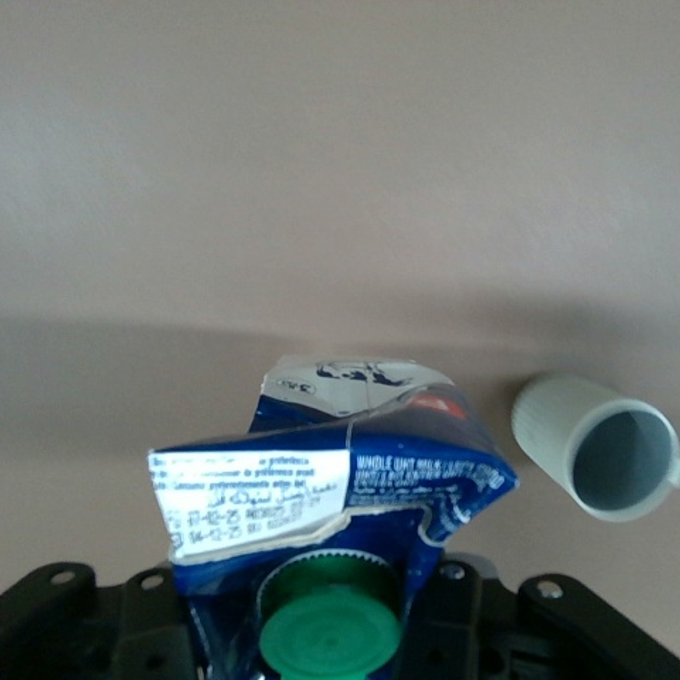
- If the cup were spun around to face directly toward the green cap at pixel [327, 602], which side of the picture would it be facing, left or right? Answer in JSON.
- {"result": "left"}
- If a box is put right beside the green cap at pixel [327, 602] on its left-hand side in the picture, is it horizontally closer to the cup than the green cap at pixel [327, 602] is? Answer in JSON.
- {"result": "no"}
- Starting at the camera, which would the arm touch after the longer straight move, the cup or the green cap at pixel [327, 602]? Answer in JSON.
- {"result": "the cup"}
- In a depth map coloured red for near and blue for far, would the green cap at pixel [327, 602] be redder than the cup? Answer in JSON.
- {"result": "yes"}
